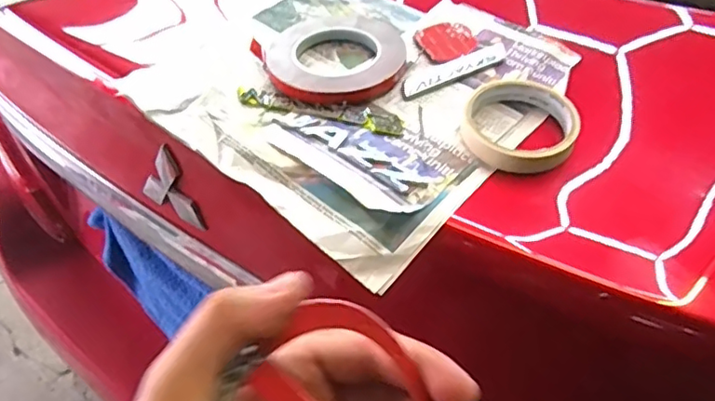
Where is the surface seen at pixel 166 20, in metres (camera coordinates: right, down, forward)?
(-0.242, -0.229, 0.741)

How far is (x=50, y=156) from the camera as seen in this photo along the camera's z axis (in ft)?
2.985

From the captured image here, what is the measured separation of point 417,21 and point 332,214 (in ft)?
0.837

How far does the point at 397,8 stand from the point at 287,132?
20.7 cm

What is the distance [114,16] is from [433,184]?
49.1 cm

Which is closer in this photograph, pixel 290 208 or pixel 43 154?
pixel 290 208

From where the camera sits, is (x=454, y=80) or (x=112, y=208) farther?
(x=112, y=208)

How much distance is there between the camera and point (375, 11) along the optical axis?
60.8 cm

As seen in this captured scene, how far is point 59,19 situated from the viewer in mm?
694

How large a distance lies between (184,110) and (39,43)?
1.146 feet

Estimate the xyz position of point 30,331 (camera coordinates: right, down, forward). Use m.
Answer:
(-0.937, 0.376, 1.679)

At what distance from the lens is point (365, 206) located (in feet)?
1.413

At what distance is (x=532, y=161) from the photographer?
0.456m

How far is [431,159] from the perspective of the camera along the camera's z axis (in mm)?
467

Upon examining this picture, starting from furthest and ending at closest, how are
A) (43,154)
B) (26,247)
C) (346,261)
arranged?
(26,247) → (43,154) → (346,261)

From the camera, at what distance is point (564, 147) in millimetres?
455

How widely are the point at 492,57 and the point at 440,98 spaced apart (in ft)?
0.224

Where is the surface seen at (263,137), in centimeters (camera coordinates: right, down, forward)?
(-7.7, -5.2, 48.6)

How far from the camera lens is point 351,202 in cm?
43.8

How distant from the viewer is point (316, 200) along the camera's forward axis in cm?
44.6

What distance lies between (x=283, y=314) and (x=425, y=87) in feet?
1.147

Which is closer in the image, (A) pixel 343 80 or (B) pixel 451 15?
(A) pixel 343 80

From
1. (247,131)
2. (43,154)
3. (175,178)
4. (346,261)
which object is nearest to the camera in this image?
(346,261)
